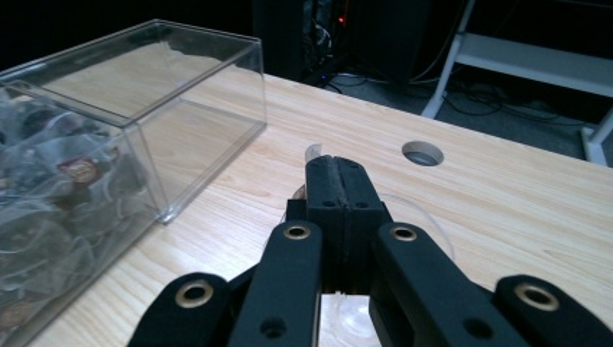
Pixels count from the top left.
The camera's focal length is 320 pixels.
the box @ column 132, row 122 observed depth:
222 millimeters
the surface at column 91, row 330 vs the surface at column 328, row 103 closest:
the surface at column 91, row 330
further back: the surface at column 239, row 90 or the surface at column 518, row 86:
the surface at column 518, row 86
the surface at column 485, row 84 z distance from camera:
1925 millimeters
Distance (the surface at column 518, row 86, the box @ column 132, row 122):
2177 millimeters
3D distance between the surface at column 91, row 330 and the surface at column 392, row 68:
1731 millimeters
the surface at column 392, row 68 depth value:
1690 millimeters
